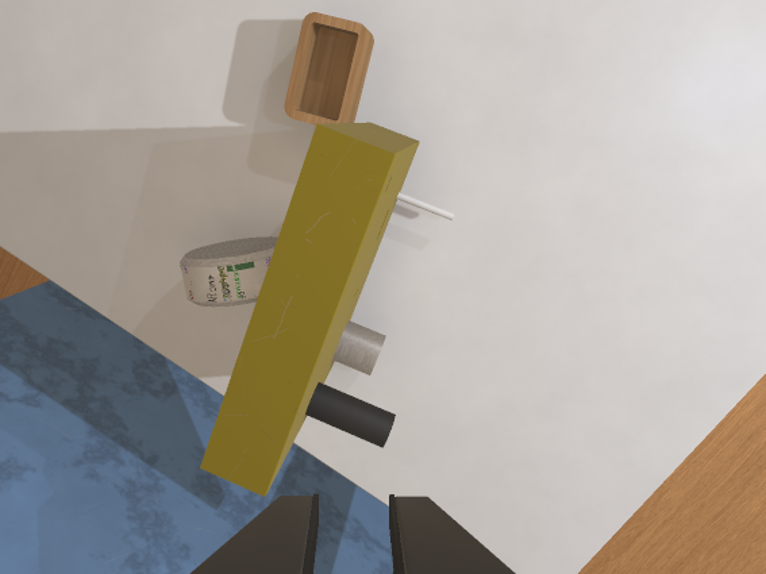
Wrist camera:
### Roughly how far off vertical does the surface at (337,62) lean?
90°.

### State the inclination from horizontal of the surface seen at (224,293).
5°.

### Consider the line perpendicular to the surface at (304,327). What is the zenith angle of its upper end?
0°.

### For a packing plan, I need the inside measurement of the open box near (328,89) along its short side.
3 centimeters.

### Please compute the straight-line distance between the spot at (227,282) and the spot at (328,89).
16 centimeters.

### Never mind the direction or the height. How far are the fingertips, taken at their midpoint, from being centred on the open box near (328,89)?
14 centimeters.

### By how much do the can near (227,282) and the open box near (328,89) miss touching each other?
9 centimeters.

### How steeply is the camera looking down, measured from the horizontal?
73°.

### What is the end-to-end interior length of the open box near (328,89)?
6 centimeters.

